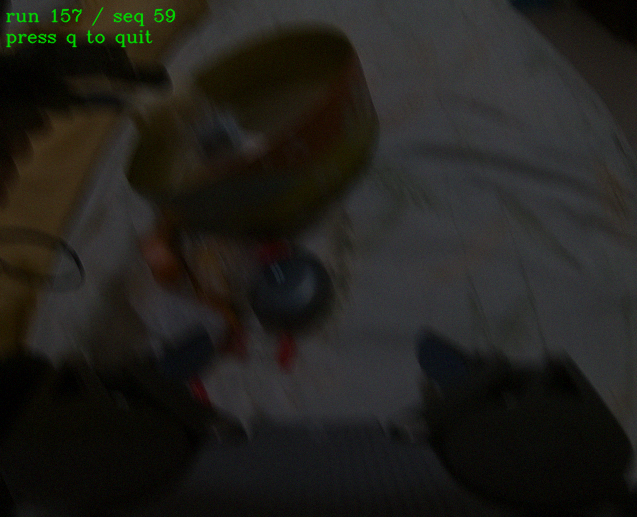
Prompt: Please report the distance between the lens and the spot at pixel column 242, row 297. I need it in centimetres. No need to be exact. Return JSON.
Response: {"result_cm": 24}

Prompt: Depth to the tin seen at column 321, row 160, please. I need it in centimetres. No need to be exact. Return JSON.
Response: {"result_cm": 24}

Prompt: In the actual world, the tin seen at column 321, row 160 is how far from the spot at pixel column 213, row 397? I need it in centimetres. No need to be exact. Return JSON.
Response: {"result_cm": 20}

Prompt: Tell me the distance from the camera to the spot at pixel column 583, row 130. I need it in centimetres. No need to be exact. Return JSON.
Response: {"result_cm": 21}

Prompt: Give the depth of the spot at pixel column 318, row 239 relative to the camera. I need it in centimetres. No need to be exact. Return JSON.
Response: {"result_cm": 26}

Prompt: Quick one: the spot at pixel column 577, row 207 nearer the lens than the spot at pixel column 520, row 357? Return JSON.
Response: {"result": false}

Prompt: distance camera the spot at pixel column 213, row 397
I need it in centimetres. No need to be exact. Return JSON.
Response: {"result_cm": 22}

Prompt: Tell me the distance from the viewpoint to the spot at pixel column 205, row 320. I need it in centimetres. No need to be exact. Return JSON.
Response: {"result_cm": 22}

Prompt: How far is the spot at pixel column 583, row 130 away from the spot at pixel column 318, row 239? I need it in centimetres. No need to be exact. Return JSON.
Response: {"result_cm": 27}

